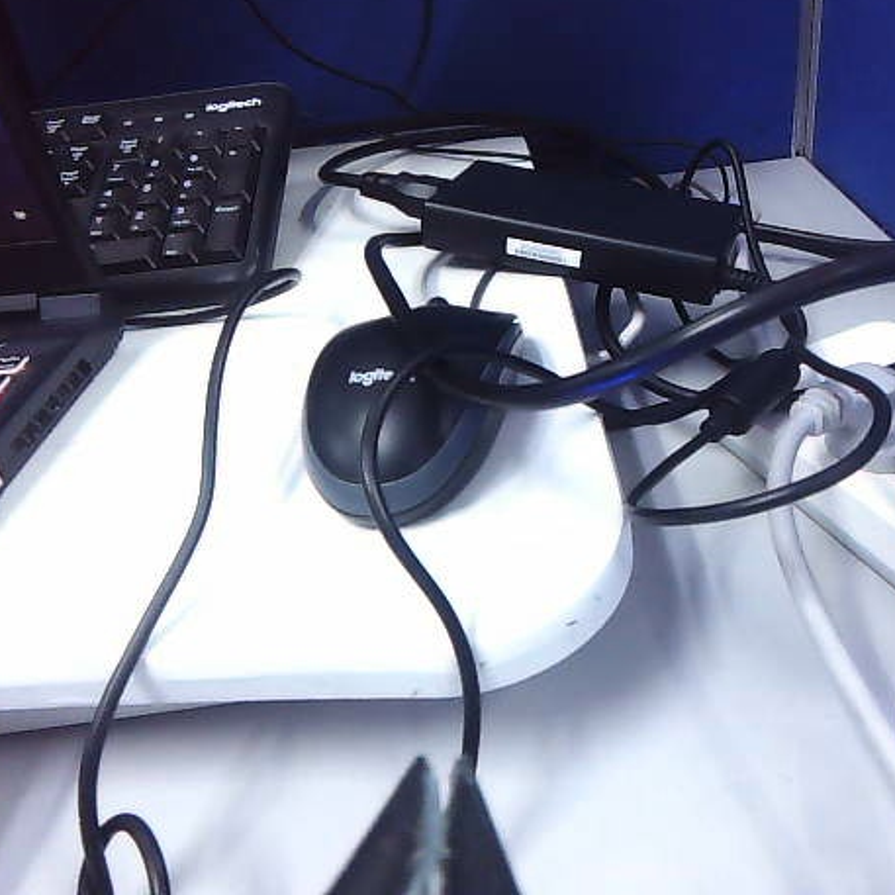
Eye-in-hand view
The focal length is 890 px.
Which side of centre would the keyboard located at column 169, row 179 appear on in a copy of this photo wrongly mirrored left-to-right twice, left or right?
left
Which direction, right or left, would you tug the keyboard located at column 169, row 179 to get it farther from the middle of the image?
left
